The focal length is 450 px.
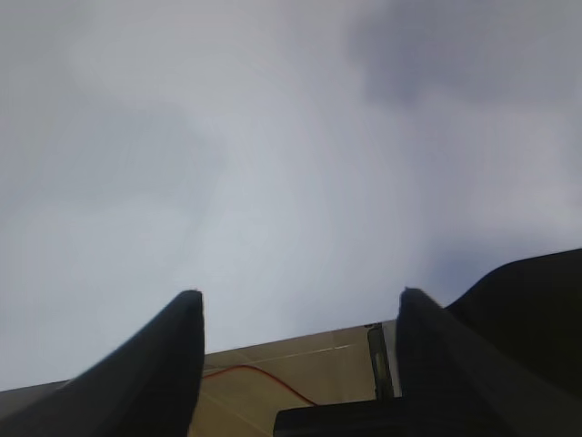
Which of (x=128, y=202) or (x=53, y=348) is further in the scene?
(x=53, y=348)

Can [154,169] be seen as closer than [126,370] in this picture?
No

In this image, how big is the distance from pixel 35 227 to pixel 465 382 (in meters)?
0.318

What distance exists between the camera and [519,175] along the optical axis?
0.282 metres

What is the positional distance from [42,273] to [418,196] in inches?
10.58

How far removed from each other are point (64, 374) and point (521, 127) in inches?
14.21

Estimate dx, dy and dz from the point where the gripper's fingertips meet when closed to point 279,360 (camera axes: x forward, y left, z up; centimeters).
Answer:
(104.2, 3.2, -37.3)

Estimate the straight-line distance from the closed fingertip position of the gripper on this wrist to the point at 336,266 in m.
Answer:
0.185

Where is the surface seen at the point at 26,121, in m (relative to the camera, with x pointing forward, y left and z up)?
(0.306, 0.179, 0.056)

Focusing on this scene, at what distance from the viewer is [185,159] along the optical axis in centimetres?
30.0

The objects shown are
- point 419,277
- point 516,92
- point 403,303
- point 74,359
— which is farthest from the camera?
point 74,359

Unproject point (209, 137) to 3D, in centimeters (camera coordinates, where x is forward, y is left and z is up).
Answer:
(29.6, 5.4, 4.3)

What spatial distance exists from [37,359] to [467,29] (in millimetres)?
374

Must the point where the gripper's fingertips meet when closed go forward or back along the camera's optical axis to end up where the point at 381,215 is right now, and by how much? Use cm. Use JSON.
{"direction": "forward", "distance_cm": 17.4}

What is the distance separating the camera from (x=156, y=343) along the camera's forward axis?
8.9cm

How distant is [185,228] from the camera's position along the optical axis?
12.13 inches

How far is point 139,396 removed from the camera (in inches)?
2.93

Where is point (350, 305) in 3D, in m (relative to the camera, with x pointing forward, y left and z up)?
(0.307, -0.041, -0.070)

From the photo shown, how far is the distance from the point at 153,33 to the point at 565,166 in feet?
0.891

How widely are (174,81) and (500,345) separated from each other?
0.275 metres

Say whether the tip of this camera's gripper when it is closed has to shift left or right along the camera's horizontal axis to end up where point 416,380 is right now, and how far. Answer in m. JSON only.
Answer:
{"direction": "right", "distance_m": 0.027}

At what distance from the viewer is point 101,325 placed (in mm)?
326

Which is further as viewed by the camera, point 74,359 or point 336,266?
point 74,359

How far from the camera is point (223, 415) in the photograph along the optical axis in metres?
1.213

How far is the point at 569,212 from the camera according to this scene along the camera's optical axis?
28.3 cm

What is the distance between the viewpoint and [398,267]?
29.9 centimetres

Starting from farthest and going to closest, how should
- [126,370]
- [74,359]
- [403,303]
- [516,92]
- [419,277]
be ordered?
[74,359] → [419,277] → [516,92] → [403,303] → [126,370]
